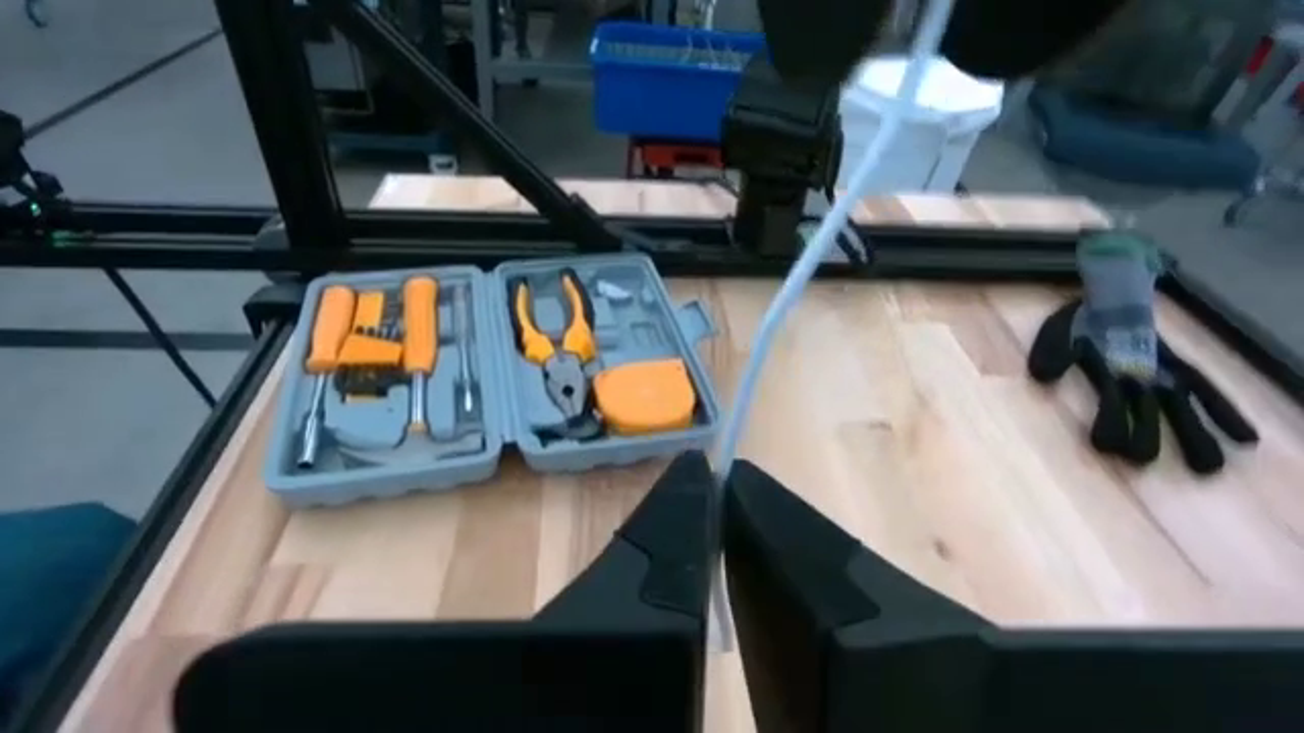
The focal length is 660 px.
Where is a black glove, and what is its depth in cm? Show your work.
Location: (1137, 400)
Endpoints: (1043, 323), (1219, 468)
Span in the image = √((1219 − 1043)² + (468 − 323)²) = 228 px
True span ≈ 14.8 cm
Depth = focal length × true span ÷ span in the image = 660 × 14.8 ÷ 228 = 42.8 cm
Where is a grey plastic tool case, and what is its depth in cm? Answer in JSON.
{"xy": [644, 328], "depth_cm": 45.9}
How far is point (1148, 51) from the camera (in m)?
1.787
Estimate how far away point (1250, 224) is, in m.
2.483
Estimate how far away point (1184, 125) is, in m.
1.741
